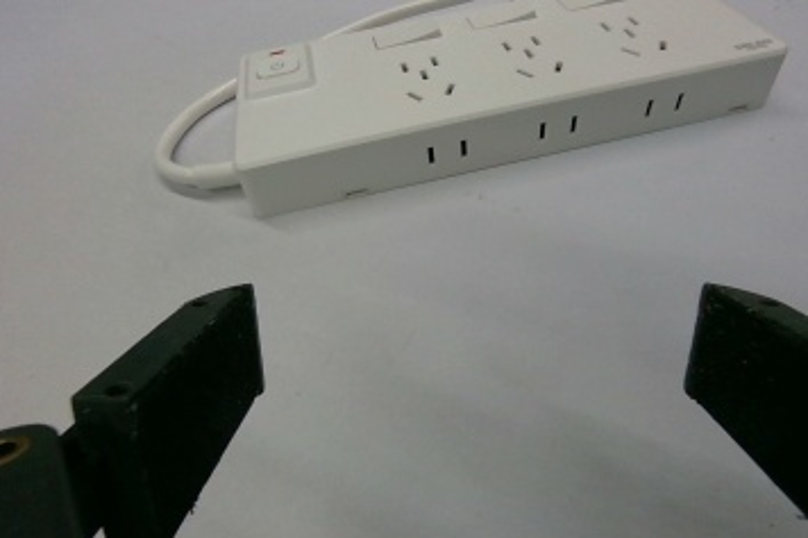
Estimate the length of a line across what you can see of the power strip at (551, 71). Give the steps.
Physical span ≈ 20.9 cm
Endpoints: (237, 139), (759, 27)
Apparent span = √((759 − 237)² + (139 − 27)²) = 534 px
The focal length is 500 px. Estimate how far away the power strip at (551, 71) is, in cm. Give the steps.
Distance = focal length × physical span ÷ apparent span = 500 × 20.9 ÷ 534 = 19.6 cm
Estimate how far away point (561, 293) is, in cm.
15.3
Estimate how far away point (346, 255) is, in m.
0.172
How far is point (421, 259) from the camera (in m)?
0.167
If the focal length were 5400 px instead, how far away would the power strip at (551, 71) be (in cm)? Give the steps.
Distance = focal length × physical span ÷ apparent span = 5400 × 20.9 ÷ 534 = 211.3 cm
